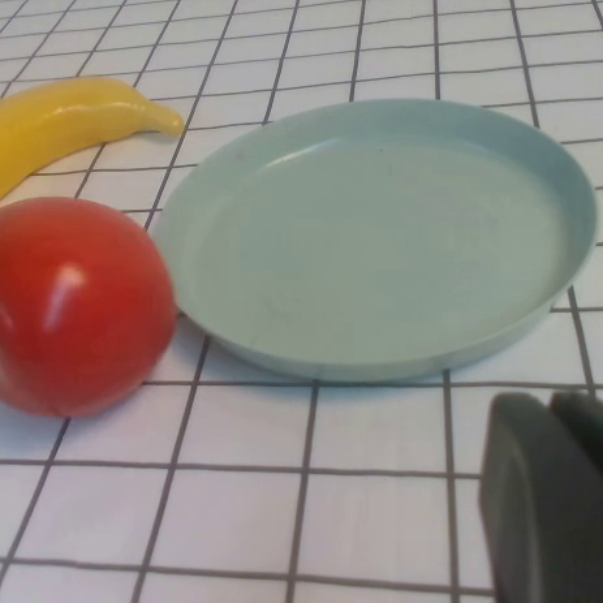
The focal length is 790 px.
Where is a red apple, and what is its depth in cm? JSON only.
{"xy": [60, 287], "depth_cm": 27.6}
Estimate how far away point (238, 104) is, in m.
0.50
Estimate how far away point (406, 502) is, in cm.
26.2
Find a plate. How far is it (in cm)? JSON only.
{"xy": [384, 238], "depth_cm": 36.2}
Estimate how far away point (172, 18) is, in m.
0.62
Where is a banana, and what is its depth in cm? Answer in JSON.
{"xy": [48, 121], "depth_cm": 44.0}
